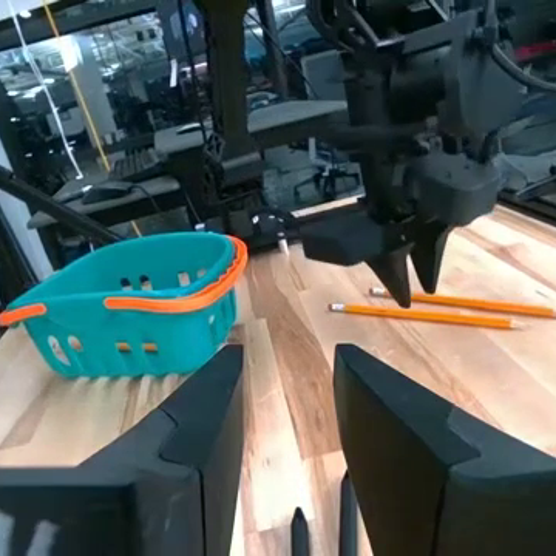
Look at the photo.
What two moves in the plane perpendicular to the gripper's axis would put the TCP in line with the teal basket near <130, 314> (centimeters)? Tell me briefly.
It's 11.6 cm to the left and 13.6 cm down.
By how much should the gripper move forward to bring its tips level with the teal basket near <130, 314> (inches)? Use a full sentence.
For the fingertips to be even with the teal basket near <130, 314>, the arm must advance 12.7 in.
